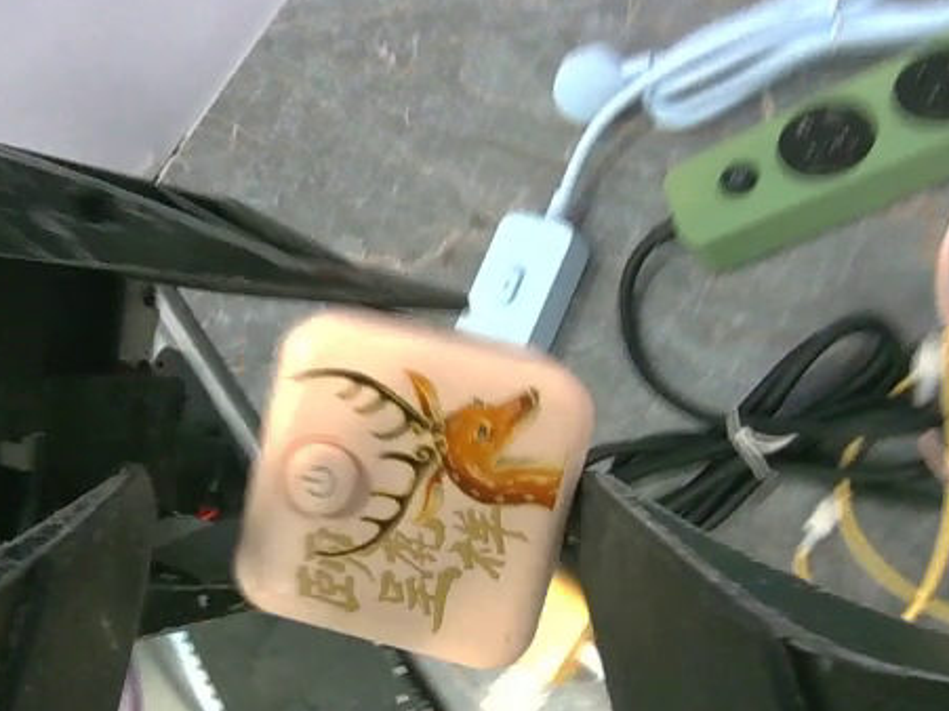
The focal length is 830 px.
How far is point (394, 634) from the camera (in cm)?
14.9
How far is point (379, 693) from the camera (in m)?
0.431
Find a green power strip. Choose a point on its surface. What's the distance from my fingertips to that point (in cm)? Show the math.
Where the fingertips would meet: pixel (364, 493), depth ≈ 14.9 cm
Green power strip: pixel (933, 112), depth ≈ 31.3 cm
Forward = object depth - fingertip depth = 31.3 - 14.9 = 16.4 cm
Right of the fingertips ≈ 21.6 cm
Down from the fingertips ≈ -12.3 cm
Total distance = √(forward² + right² + down²) = √(16.4² + 21.6² + (-12.3)²) = 29.8 cm
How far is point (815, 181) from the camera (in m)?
0.334
